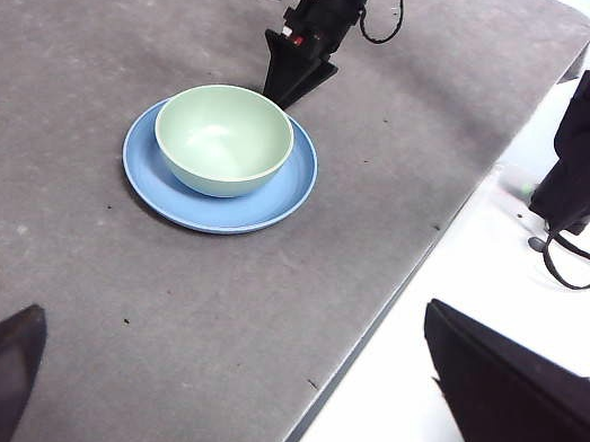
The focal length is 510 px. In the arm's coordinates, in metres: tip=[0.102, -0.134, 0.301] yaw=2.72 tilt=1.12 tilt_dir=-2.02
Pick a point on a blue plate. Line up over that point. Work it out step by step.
Blue plate: at (137, 161)
Where the gripper would land: below the image
Gap right in the image ≈ -0.088 m
Gap up in the image ≈ 0.318 m
Image right, in the arm's axes = (cos(yaw), sin(yaw)) = (cos(2.72), sin(2.72)) = (-0.912, 0.409)
Image up, in the arm's axes = (-sin(yaw), cos(yaw)) = (-0.409, -0.912)
Move = gap right × image right + gap up × image up = -0.088 × (-0.912, 0.409) + 0.318 × (-0.409, -0.912) = (-0.050, -0.326) m
Target = tip + move = (0.102, -0.134) + (-0.050, -0.326) = (0.052, -0.460) m
Distance to move = √((-0.050)² + (-0.326)²) = 0.330 m
Lined up before moving (within 0.02 m)? 0.330 ≥ 0.02, so no
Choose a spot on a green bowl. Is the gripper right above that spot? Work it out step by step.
Green bowl: at (223, 140)
Where the gripper would land: below the image
Gap right in the image ≈ 0.001 m
Gap up in the image ≈ 0.363 m
Image right, in the arm's axes = (cos(yaw), sin(yaw)) = (cos(2.72), sin(2.72)) = (-0.912, 0.409)
Image up, in the arm's axes = (-sin(yaw), cos(yaw)) = (-0.409, -0.912)
Move = gap right × image right + gap up × image up = 0.001 × (-0.912, 0.409) + 0.363 × (-0.409, -0.912) = (-0.149, -0.331) m
Target = tip + move = (0.102, -0.134) + (-0.149, -0.331) = (-0.047, -0.465) m
Distance to move = √((-0.149)² + (-0.331)²) = 0.363 m
Lined up (within 0.02 m)? 0.363 ≥ 0.02, so no
